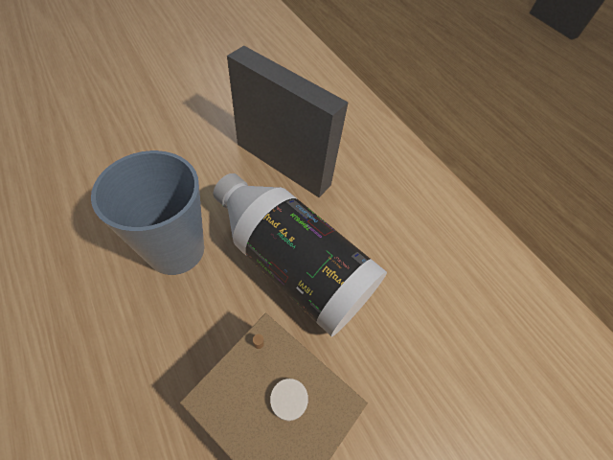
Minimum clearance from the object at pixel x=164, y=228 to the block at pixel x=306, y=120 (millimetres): 99
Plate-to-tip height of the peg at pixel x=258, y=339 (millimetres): 10
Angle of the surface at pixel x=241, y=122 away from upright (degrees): 0
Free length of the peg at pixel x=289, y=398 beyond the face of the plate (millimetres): 6
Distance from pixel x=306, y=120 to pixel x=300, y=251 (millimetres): 117
